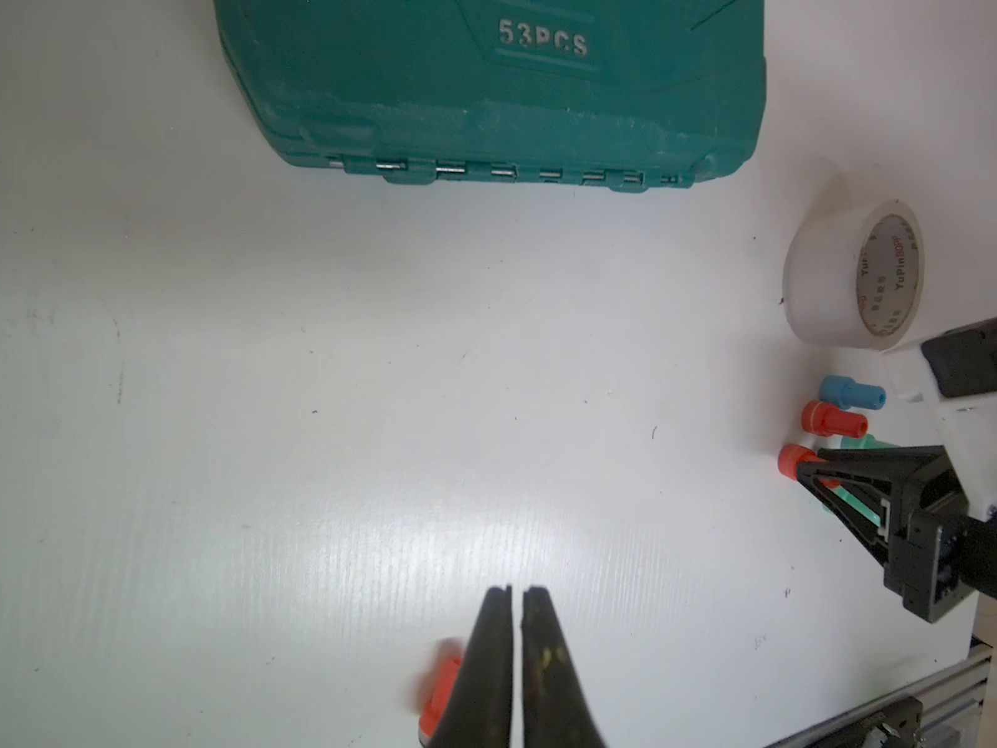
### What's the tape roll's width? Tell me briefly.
About 106 mm.

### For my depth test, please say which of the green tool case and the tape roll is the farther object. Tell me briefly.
The tape roll is the farther one.

